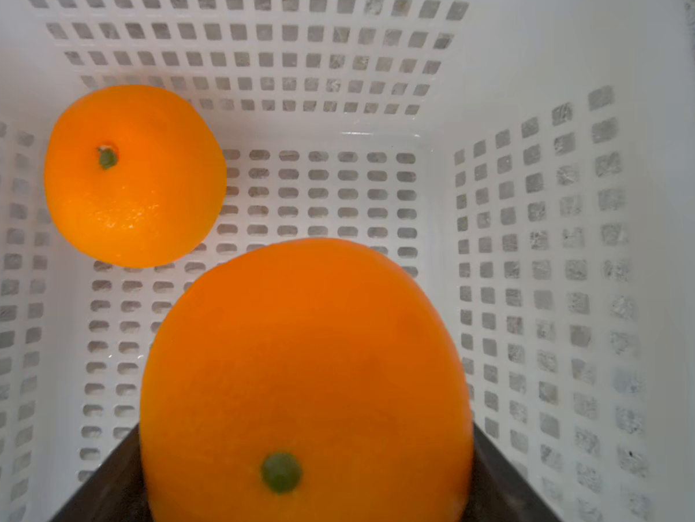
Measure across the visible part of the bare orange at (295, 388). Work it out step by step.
Physical span ≈ 6.3 cm
Opposite edges: (142, 388), (467, 388)
Span in pixels = 467 − 142 = 325 px
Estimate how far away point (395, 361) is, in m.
0.070
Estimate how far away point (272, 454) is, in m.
0.065
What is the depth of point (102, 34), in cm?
15.9
